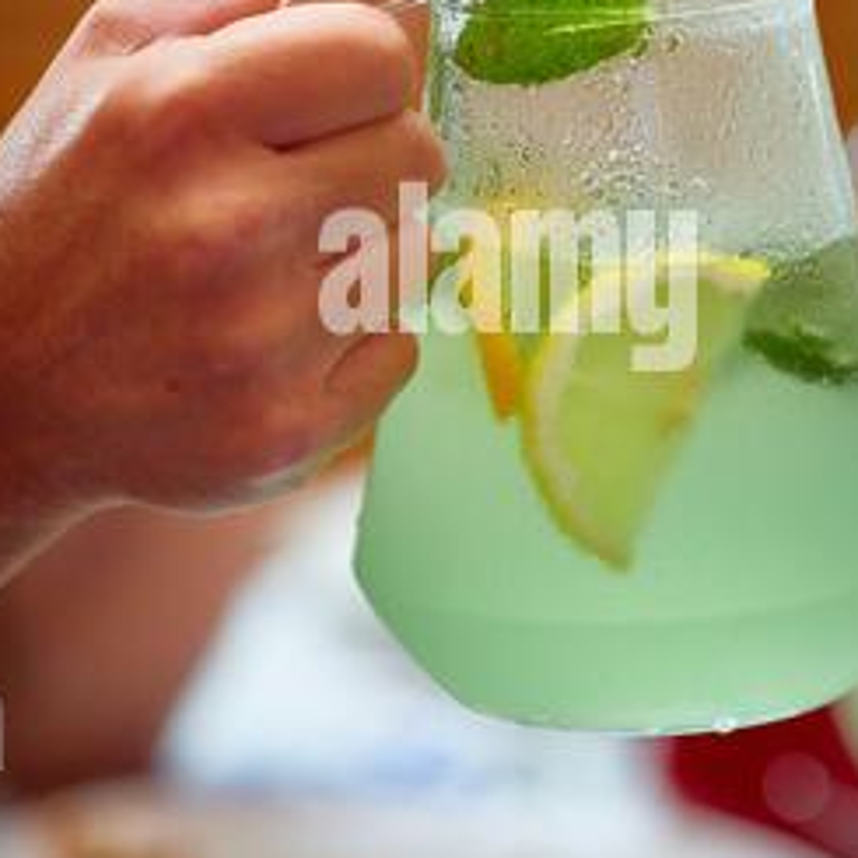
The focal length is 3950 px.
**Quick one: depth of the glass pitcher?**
The distance between the camera and the glass pitcher comes out to 80.1 centimeters.

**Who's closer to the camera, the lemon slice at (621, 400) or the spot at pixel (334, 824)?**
Checking the lemon slice at (621, 400) against the spot at pixel (334, 824), the one with less depth is the lemon slice at (621, 400).

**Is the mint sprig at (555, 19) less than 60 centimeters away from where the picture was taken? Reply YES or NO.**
NO.

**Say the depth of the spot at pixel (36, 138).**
Measured from the camera, the spot at pixel (36, 138) is 75.2 centimeters away.

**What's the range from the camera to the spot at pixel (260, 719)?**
The distance between the lens and the spot at pixel (260, 719) is 157.5 centimeters.

